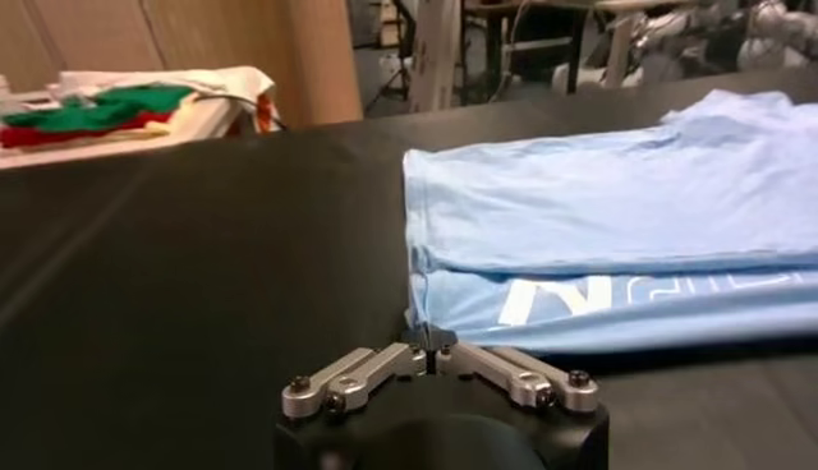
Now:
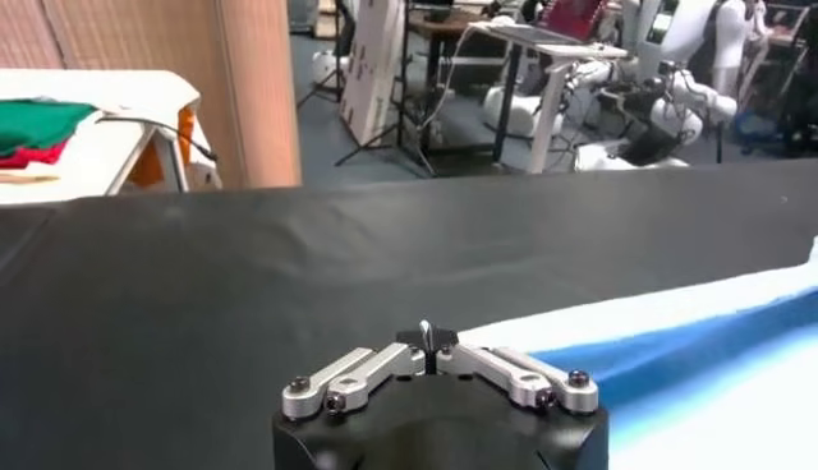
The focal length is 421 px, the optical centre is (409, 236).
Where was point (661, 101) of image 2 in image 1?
[746, 40]
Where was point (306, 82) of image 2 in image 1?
[373, 85]
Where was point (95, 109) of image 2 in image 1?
[193, 90]
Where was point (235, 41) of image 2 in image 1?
[305, 44]
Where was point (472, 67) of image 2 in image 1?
[537, 50]
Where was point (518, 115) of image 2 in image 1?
[587, 87]
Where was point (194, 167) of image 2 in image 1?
hidden
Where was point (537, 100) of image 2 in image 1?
[605, 68]
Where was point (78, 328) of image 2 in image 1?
[184, 211]
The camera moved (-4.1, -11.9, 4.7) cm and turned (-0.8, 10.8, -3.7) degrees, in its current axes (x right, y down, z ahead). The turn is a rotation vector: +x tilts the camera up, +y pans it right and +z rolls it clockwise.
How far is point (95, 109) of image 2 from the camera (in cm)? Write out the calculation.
Same point in image 1: (193, 90)
Lens distortion: small
Corrected for the turn = (193, 90) rotated by (0.8, -10.8, 3.7) degrees = (91, 46)
Shift in y = 46 - 109 = -63 px
Pixels from centre = 46 - 236 = -190 px
Depth = (focal length × move down - pixels from centre × move ahead) / shift = (421 × (-11.9) - (-190) × 4.7) / (-63) = (-5009.9 - (-893)) / (-63) = -4116.9 / (-63) = 65.3 cm
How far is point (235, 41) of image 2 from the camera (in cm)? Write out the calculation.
Same point in image 1: (305, 44)
Lens distortion: small
Corrected for the turn = (305, 44) rotated by (0.8, -10.8, 3.7) degrees = (229, 14)
Shift in y = 14 - 41 = -27 px
Pixels from centre = 14 - 236 = -222 px
Depth = (focal length × move down - pixels from centre × move ahead) / shift = (421 × (-11.9) - (-222) × 4.7) / (-27) = (-5009.9 - (-1043.4)) / (-27) = -3966.5 / (-27) = 146.9 cm
